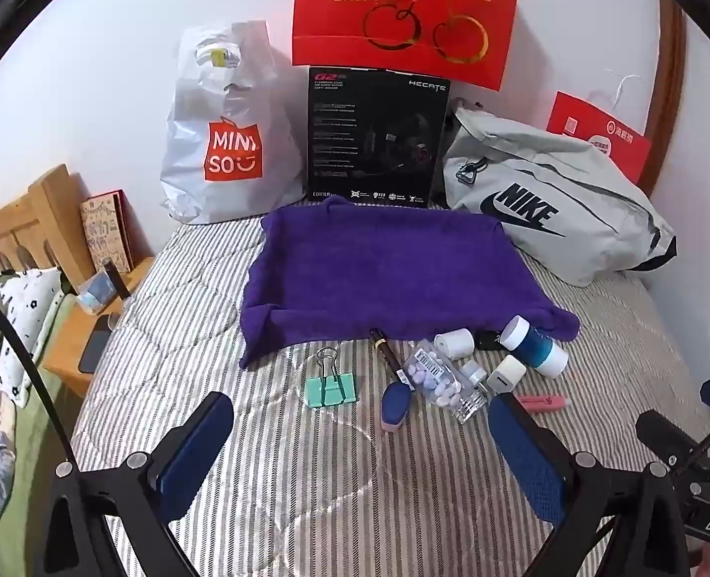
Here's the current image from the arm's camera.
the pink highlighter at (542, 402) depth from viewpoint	9.4 in
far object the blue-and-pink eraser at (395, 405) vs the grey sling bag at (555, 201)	the grey sling bag
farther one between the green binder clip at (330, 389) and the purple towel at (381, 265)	the purple towel
